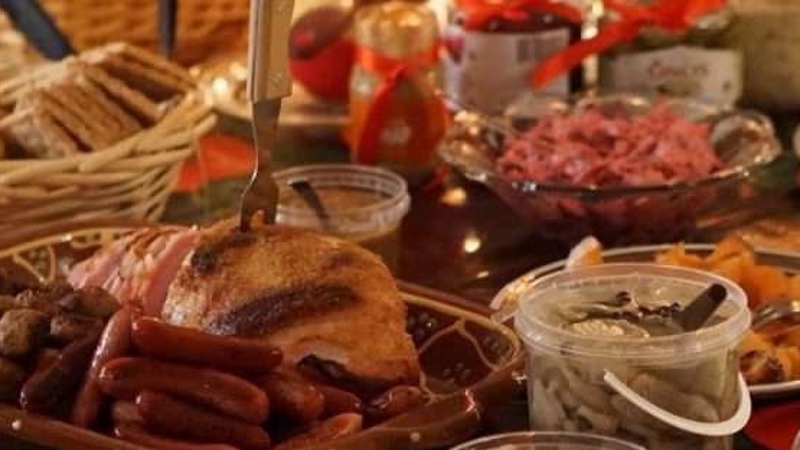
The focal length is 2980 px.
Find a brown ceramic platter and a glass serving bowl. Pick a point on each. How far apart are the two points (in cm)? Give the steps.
Brown ceramic platter: pixel (431, 323), depth ≈ 178.3 cm
Glass serving bowl: pixel (617, 201), depth ≈ 197.2 cm
Difference in the image plane ≈ 15.0 cm
Depth difference = 197.2 − 178.3 = 18.9 cm
Distance = √(difference in the image plane² + depth difference²) = √(15.0² + 18.9²) = 24.1 cm
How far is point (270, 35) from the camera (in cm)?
178.0
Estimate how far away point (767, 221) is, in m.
2.095
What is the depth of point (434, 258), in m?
2.014
